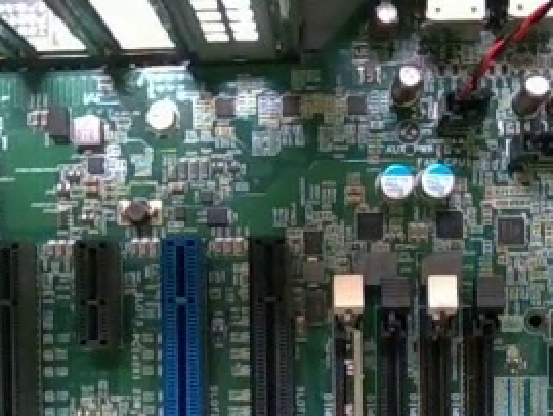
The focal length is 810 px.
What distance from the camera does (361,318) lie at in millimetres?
182

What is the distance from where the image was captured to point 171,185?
19.8 centimetres

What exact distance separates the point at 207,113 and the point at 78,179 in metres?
0.04

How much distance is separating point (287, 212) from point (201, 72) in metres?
0.04

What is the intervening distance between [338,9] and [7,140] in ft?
0.28

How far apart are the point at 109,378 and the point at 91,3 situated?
85 millimetres

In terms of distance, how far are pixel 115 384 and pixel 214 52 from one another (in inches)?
3.23

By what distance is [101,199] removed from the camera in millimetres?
199

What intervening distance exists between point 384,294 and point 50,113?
0.303ft

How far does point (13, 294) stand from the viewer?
0.632 ft

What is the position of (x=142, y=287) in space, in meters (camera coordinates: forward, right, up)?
(0.195, -0.032, -0.020)

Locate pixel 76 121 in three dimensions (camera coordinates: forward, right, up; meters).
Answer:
(0.202, -0.048, 0.020)

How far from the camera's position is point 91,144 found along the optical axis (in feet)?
0.66

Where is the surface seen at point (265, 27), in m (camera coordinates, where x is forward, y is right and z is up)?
(0.181, -0.002, 0.038)

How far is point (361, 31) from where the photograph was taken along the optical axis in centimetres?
20.1

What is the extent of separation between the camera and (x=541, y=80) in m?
0.18

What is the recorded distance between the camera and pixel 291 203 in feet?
0.64

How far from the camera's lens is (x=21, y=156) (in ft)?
0.66
